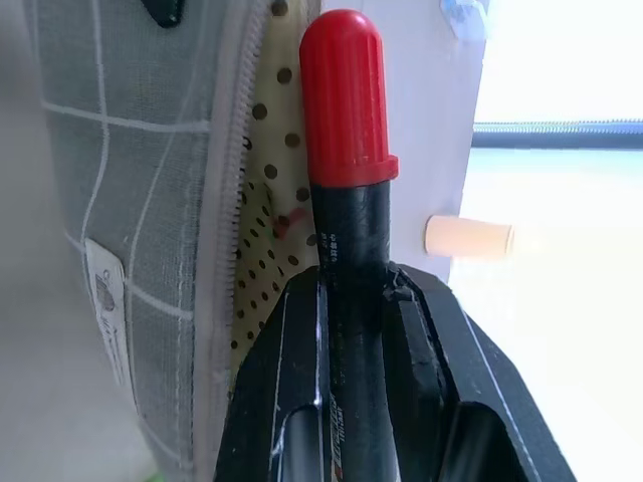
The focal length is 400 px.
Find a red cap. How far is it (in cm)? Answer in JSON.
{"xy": [342, 152], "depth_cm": 8.2}
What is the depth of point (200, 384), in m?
0.097
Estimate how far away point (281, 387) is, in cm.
6.1
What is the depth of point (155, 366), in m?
0.108
